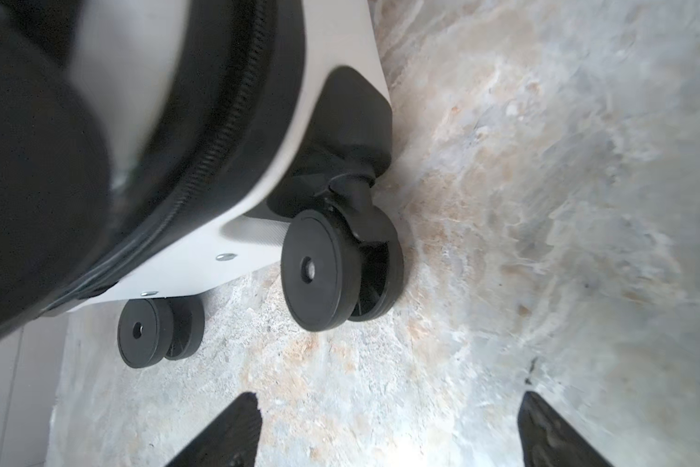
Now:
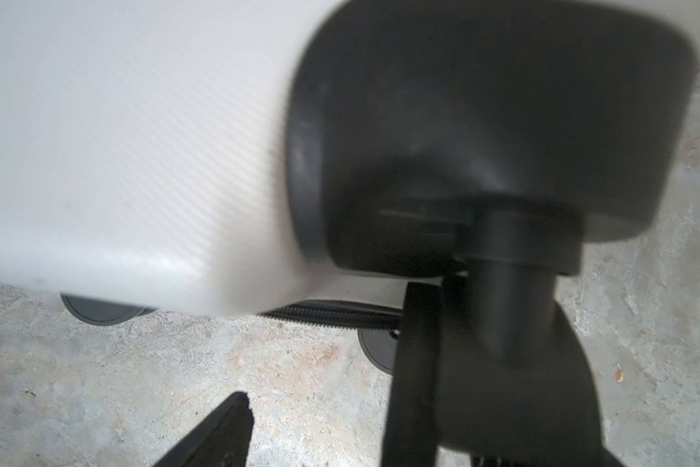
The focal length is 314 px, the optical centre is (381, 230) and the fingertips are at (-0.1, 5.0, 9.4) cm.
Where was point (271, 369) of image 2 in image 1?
[270, 378]
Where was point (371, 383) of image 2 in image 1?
[356, 365]
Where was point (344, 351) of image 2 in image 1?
[322, 335]
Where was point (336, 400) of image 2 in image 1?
[327, 397]
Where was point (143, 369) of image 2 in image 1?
[197, 406]
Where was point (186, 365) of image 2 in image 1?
[219, 393]
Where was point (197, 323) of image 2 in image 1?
[219, 351]
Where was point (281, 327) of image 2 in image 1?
[270, 330]
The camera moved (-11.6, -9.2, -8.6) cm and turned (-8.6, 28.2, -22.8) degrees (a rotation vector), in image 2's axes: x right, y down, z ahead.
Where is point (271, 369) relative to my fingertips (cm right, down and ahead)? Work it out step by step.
Match in image 1: (270, 378)
Lens distortion: small
With the camera's turn undone = (270, 378) rotated by (8.6, -28.2, 22.8) degrees = (-13, 264)
Shift in x = -13 - 271 = -284 px
Pixels from centre = -13 - 381 = -394 px
Depth = (focal length * move right - pixels from centre * move ahead) / shift = (314 * (-11.6) - (-394) * (-8.6)) / (-284) = (-3642.4 - 3388.4) / (-284) = -7030.8 / (-284) = 24.8 cm
Right of the camera ~ -8.6 cm
Down from the camera ~ 10.2 cm
From the fingertips = (right, down, depth) - fingertips = (-8.6, 10.2, 24.8) - (-0.1, 5.0, 9.4) = (-8.5, 5.2, 15.4) cm
Between the fingers? no
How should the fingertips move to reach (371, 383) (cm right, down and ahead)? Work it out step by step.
Match in image 1: (356, 365)
Lens distortion: small
With the camera's turn undone = (356, 365) rotated by (8.6, -28.2, 22.8) degrees = (135, 278)
Shift in x = 135 - 371 = -236 px
Pixels from centre = 135 - 381 = -246 px
Depth = (focal length * move right - pixels from centre * move ahead) / shift = (314 * (-11.6) - (-246) * (-8.6)) / (-236) = (-3642.4 - 2115.6) / (-236) = -5758 / (-236) = 24.4 cm
Right of the camera ~ -0.7 cm
Down from the camera ~ 11.1 cm
From the fingertips = (right, down, depth) - fingertips = (-0.7, 11.1, 24.4) - (-0.1, 5.0, 9.4) = (-0.6, 6.1, 15.0) cm
Between the fingers? no
